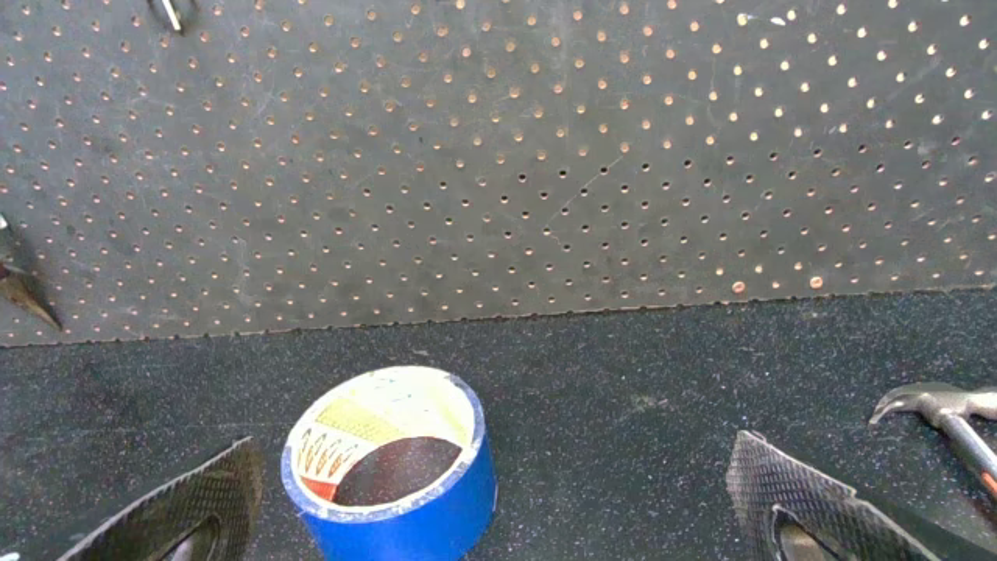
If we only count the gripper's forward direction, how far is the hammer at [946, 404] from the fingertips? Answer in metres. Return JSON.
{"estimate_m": 0.124}
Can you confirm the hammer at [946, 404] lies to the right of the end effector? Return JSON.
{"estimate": true}
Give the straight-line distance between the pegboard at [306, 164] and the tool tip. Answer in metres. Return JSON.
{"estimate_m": 0.283}
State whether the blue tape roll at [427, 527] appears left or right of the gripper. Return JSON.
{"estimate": "left"}
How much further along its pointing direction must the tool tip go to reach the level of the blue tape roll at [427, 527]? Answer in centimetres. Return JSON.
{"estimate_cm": 6.2}
